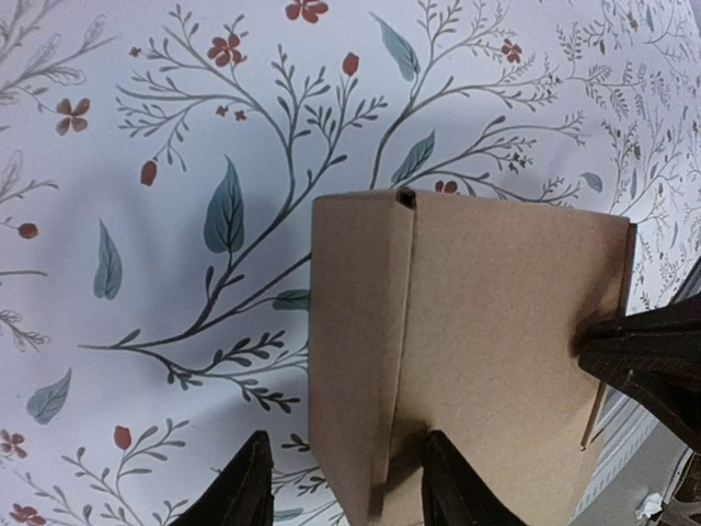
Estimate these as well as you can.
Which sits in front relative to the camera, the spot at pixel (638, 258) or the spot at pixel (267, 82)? The spot at pixel (267, 82).
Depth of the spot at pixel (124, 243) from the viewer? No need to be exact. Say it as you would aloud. Eleven centimetres.
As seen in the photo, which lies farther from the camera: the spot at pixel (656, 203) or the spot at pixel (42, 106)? The spot at pixel (656, 203).
